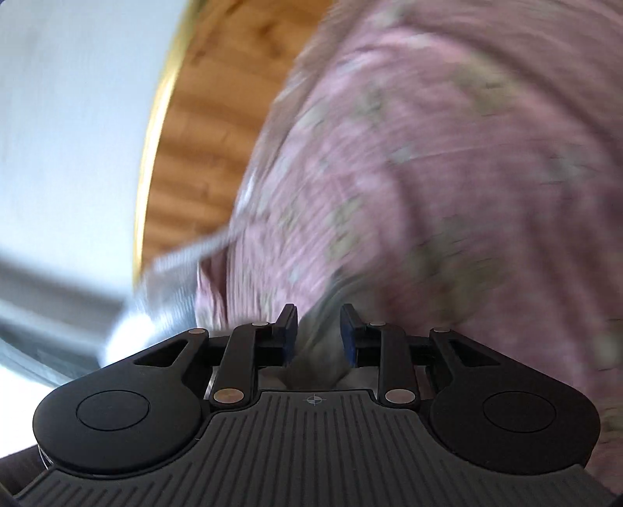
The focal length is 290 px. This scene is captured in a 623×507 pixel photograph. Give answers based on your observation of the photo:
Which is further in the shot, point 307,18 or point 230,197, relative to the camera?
point 230,197

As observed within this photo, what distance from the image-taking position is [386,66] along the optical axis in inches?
9.48

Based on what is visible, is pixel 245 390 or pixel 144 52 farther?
pixel 144 52

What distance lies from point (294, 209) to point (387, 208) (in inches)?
6.89

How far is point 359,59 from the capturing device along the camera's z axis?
0.926 ft

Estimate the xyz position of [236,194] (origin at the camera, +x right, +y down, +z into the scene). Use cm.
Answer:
(-14.8, -11.2, 50.2)

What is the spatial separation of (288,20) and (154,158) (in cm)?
30.7

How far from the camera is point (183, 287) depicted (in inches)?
25.77

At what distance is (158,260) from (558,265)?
28.88 inches

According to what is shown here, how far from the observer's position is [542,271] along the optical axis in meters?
0.100

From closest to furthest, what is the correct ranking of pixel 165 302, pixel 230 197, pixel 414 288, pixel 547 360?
pixel 547 360 < pixel 414 288 < pixel 230 197 < pixel 165 302

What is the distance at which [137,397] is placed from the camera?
0.168 feet

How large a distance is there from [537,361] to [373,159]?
0.197 m

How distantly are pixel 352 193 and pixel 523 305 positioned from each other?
0.585 ft

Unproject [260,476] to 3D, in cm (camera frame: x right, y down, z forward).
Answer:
(-1.0, 3.8, 3.9)

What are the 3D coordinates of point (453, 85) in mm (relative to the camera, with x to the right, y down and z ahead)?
(97, -122, 165)

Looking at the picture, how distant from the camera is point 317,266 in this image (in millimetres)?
278

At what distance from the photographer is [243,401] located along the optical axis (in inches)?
2.26

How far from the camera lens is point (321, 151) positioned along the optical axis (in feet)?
1.080

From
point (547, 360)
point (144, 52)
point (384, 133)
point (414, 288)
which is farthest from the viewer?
point (144, 52)

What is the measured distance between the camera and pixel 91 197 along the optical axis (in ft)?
1.578

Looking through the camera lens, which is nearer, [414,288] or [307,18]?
[414,288]

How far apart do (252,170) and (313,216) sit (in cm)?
19.3
